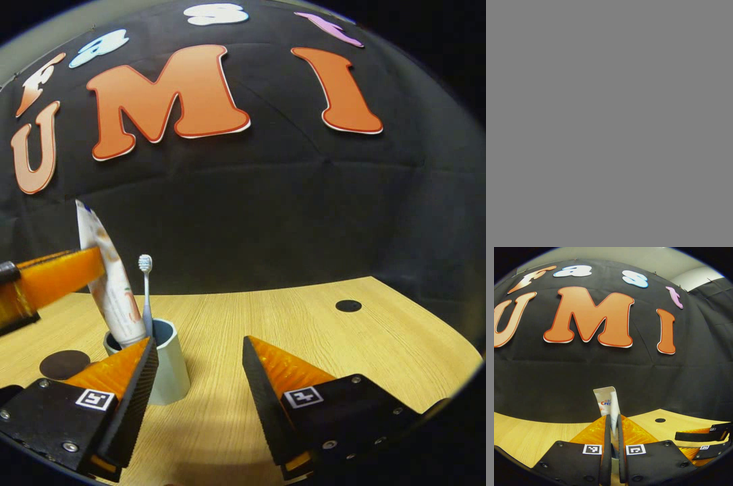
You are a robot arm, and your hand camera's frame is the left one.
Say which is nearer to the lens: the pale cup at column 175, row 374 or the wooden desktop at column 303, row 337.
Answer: the pale cup
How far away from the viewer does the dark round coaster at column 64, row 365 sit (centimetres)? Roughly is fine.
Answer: approximately 18 cm
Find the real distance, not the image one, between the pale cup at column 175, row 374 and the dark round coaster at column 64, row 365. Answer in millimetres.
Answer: approximately 188 mm
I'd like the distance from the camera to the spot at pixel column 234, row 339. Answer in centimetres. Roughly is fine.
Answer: approximately 29 cm
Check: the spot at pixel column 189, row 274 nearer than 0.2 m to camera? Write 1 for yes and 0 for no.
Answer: 0
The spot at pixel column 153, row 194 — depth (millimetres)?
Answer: approximately 414 mm
